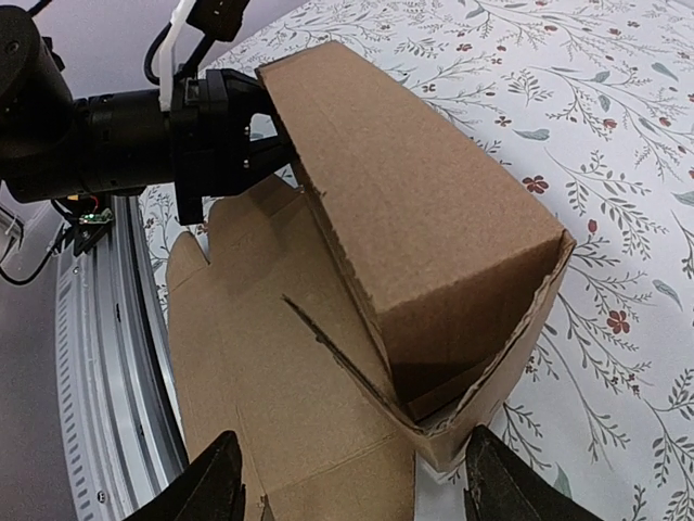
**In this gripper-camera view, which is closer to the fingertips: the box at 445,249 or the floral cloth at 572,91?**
box

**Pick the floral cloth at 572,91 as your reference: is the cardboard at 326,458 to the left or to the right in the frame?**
left

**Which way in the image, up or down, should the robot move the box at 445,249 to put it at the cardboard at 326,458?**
down

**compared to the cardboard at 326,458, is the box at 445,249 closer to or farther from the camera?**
closer

